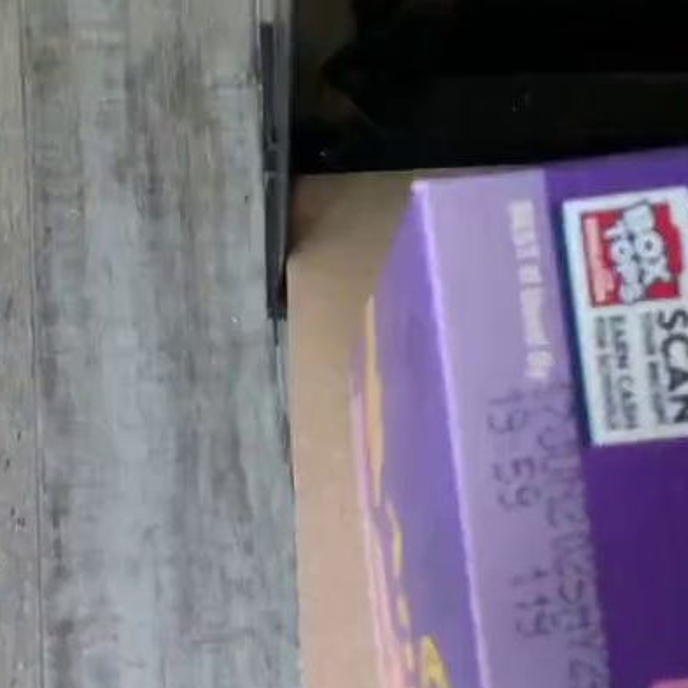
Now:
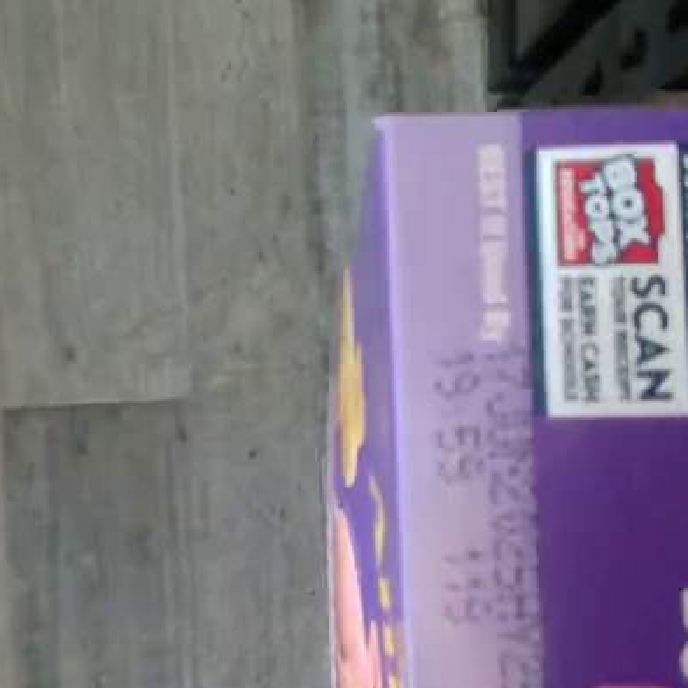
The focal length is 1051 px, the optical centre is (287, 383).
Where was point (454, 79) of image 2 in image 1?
[222, 156]
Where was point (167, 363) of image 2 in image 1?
out of view
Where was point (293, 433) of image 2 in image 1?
[7, 607]
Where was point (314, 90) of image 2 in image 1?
[45, 171]
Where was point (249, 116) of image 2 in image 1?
out of view
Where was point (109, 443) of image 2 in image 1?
out of view
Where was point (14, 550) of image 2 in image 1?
out of view
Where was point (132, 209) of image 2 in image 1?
out of view
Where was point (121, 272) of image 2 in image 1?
out of view
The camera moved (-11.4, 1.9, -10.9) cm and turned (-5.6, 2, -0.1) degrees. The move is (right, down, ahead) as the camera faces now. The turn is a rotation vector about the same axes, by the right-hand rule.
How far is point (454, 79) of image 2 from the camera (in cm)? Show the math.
Same point in image 1: (222, 156)
Lens distortion: small
Corrected for the turn = (222, 156) rotated by (5.6, -2, 0.1) degrees = (183, 45)
Shift in x = 183 − 454 = -271 px
Pixels from centre = 183 − 287 = -104 px
Depth = (focal length × move right − pixels from centre × move ahead) ÷ shift = (1051 × (-11.4) − (-104) × (-10.9)) ÷ (-271) = (-11981.4 − 1133.6) ÷ (-271) = -13115 ÷ (-271) = 48.4 cm
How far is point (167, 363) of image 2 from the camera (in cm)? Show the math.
Same point in image 1: out of view, so can't triangulate
Depth ≈ 47.7 cm
